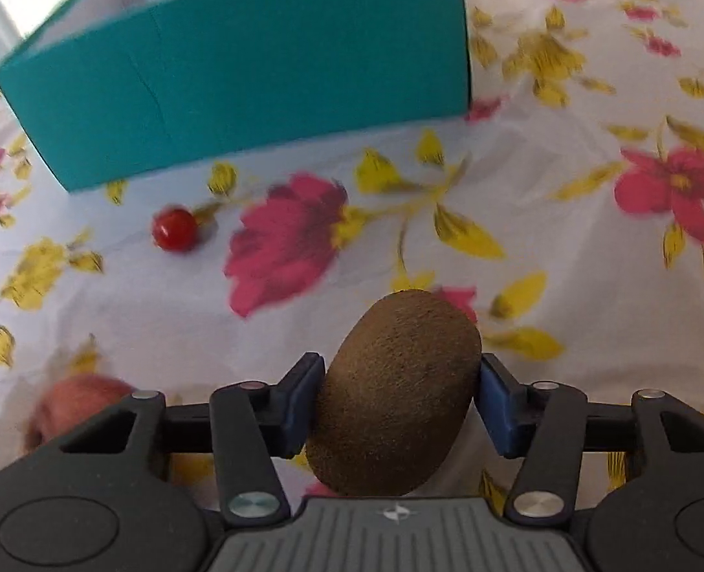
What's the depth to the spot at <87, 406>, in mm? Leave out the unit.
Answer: 140
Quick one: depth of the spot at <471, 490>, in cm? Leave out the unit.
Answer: 15.3
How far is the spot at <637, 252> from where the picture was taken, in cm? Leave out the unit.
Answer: 18.8
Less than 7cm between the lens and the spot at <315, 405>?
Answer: No.
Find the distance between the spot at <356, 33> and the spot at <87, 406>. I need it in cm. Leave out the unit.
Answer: 20.5
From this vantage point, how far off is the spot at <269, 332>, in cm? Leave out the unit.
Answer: 20.6
